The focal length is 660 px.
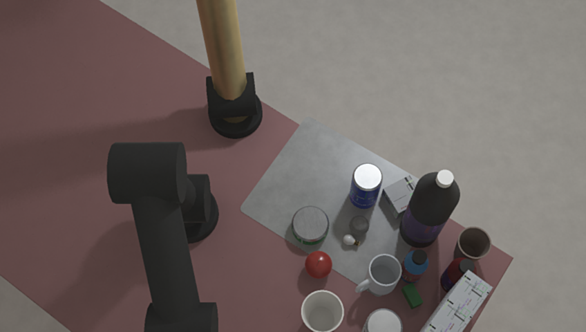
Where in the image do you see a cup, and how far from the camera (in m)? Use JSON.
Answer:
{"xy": [473, 244], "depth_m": 1.475}

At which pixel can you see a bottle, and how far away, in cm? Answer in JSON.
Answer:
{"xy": [429, 208], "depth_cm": 127.8}

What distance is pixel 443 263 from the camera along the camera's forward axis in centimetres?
147.9

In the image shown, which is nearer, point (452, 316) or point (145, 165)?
point (145, 165)

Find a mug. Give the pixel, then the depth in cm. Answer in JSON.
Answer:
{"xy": [383, 274], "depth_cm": 146.6}

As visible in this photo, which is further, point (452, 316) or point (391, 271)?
point (391, 271)

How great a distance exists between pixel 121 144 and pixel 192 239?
426 mm

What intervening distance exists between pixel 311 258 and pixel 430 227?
265mm

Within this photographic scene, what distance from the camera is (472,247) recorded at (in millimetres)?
1486

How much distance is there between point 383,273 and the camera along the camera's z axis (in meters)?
1.47

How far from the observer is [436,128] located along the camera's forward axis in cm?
258.8

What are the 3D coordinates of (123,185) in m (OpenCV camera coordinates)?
(-0.277, 0.031, 1.078)

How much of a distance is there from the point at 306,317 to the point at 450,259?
0.35 meters

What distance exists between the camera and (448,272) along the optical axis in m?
1.38

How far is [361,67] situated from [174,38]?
79.1cm

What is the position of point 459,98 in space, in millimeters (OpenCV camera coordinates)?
(667, -269, 2640)

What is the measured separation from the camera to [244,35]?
2775 millimetres

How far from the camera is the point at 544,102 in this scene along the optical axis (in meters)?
2.63

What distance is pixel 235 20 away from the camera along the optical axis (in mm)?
1322
